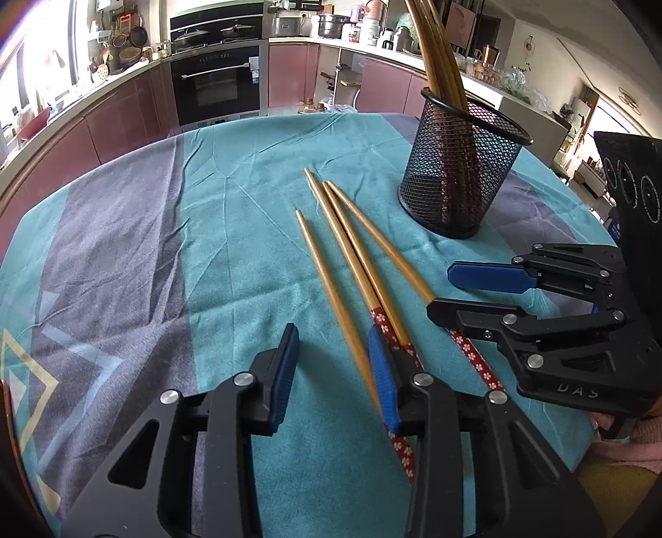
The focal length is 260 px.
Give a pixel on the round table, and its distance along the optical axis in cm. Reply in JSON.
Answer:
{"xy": [124, 232], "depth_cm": 15.2}

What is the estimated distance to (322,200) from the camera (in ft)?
0.619

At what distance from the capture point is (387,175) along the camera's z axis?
0.743 feet

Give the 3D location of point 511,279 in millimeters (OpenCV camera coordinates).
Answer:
(111, 7, 130)

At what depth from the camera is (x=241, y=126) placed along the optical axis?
0.245 meters

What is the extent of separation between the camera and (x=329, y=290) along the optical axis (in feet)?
0.470

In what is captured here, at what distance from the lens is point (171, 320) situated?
12.0cm

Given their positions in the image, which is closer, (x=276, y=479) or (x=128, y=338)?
(x=276, y=479)

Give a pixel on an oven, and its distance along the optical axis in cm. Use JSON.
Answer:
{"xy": [215, 83], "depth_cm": 154.0}

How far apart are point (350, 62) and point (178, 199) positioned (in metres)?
1.606

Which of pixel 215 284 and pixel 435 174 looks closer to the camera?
pixel 215 284

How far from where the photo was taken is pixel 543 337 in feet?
0.254

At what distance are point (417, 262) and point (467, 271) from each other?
0.035 m

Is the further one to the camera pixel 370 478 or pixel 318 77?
pixel 318 77

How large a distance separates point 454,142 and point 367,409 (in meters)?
0.163

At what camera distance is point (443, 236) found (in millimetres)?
185

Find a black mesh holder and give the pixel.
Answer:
(459, 178)

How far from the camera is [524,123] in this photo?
53.4 centimetres

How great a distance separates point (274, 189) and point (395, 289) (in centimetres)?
12.3

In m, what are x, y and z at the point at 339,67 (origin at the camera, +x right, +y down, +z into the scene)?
(0.039, -1.295, 1.273)
